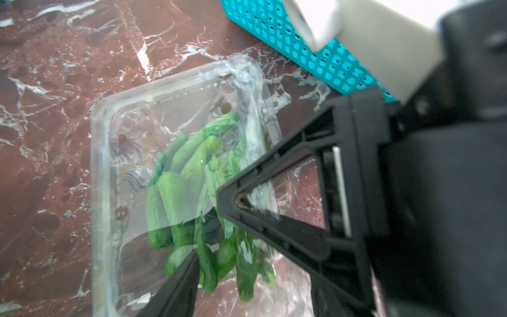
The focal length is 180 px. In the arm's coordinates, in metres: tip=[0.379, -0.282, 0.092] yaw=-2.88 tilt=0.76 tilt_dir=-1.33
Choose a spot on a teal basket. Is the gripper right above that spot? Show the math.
Teal basket: pixel (261, 17)
Spot straight below the gripper: (251, 239)
Error right in the image: about 0.010 m
Error up in the image: about 0.205 m
Image right, in the arm's axes = (cos(yaw), sin(yaw)) = (cos(-2.88), sin(-2.88)) = (-0.966, -0.259)
Image up, in the arm's axes = (-sin(yaw), cos(yaw)) = (0.259, -0.966)
Move = error right * image right + error up * image up = 0.010 * (-0.966, -0.259) + 0.205 * (0.259, -0.966) = (0.043, -0.201) m
New position = tip + move = (0.379, -0.282) + (0.043, -0.201) = (0.422, -0.483) m
Length of the move = sqrt(0.043^2 + (-0.201)^2) = 0.206 m
Lined up (within 0.02 m)? 0.206 >= 0.02, so no
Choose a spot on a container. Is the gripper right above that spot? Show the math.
Container: pixel (140, 118)
Spot straight below the gripper: (251, 239)
Error right in the image: about -0.126 m
Error up in the image: about 0.121 m
Image right, in the arm's axes = (cos(yaw), sin(yaw)) = (cos(-2.88), sin(-2.88)) = (-0.966, -0.259)
Image up, in the arm's axes = (-sin(yaw), cos(yaw)) = (0.259, -0.966)
Move = error right * image right + error up * image up = -0.126 * (-0.966, -0.259) + 0.121 * (0.259, -0.966) = (0.153, -0.084) m
New position = tip + move = (0.379, -0.282) + (0.153, -0.084) = (0.532, -0.366) m
Length of the move = sqrt(0.153^2 + (-0.084)^2) = 0.175 m
Lined up (within 0.02 m)? 0.175 >= 0.02, so no
